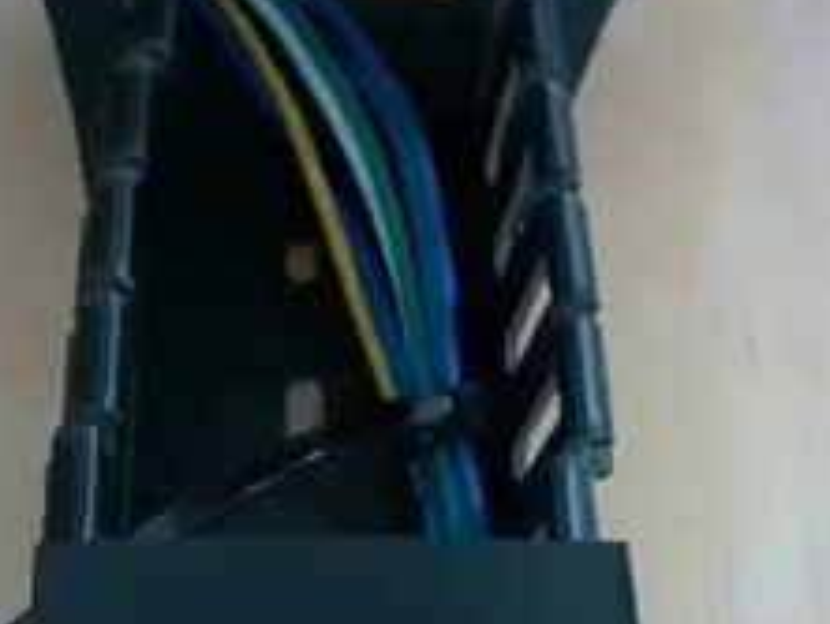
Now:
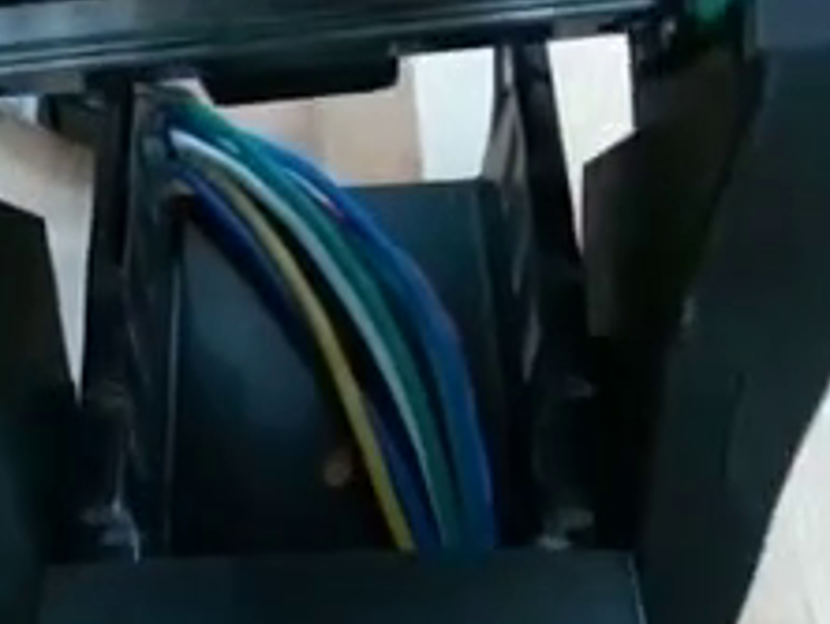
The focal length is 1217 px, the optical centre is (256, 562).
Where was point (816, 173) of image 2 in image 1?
moved
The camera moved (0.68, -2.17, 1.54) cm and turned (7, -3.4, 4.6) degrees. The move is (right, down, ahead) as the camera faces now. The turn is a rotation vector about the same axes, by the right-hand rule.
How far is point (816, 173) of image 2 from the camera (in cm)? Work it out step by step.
In image 1: it moved, so can't triangulate
Estimated depth ≈ 8.0 cm
